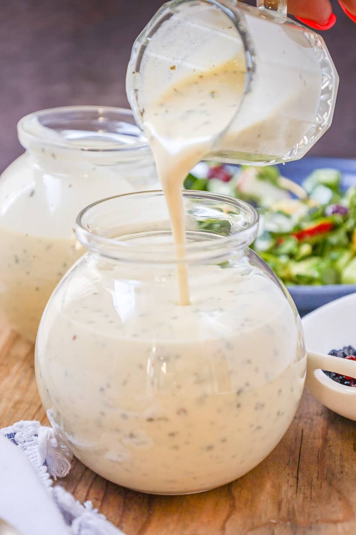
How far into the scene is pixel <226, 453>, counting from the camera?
It's roughly 35.7 centimeters from the lens.
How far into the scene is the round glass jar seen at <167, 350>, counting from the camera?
It's roughly 34.6 centimeters from the lens.
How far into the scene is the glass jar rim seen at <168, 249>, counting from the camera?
It's roughly 35.6 centimeters from the lens.
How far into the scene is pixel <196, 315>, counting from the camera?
It's roughly 35.8 centimeters from the lens.
